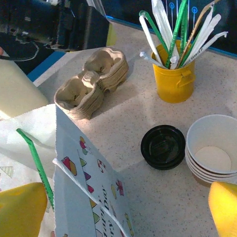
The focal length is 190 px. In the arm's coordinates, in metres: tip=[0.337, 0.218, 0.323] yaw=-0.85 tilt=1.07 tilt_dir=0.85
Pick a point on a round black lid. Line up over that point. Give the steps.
Round black lid: at (162, 146)
Spot straight below the gripper: (168, 234)
Error right in the image: about 0.011 m (measured in the arm's xy plane; from this camera angle, the point appears left of the landing spot)
Error up in the image: about 0.157 m
Image right, in the arm's axes = (cos(yaw), sin(yaw)) = (cos(-0.85), sin(-0.85)) = (0.660, -0.751)
Image up, in the arm's axes = (-sin(yaw), cos(yaw)) = (0.751, 0.660)
Move = error right * image right + error up * image up = 0.011 * (0.660, -0.751) + 0.157 * (0.751, 0.660) = (0.125, 0.095) m
New position = tip + move = (0.337, 0.218) + (0.125, 0.095) = (0.462, 0.313) m
Distance to move = sqrt(0.125^2 + 0.095^2) = 0.157 m
Already lined up (within 0.02 m)? 0.157 >= 0.02, so no
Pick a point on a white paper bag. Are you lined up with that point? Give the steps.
White paper bag: at (89, 173)
Spot straight below the gripper: (168, 234)
Error right in the image: about -0.069 m
Error up in the image: about 0.050 m
Image right, in the arm's axes = (cos(yaw), sin(yaw)) = (cos(-0.85), sin(-0.85)) = (0.660, -0.751)
Image up, in the arm's axes = (-sin(yaw), cos(yaw)) = (0.751, 0.660)
Move = error right * image right + error up * image up = -0.069 * (0.660, -0.751) + 0.050 * (0.751, 0.660) = (-0.008, 0.085) m
New position = tip + move = (0.337, 0.218) + (-0.008, 0.085) = (0.329, 0.303) m
Distance to move = sqrt((-0.008)^2 + 0.085^2) = 0.085 m
Lined up (within 0.02 m)? 0.085 >= 0.02, so no
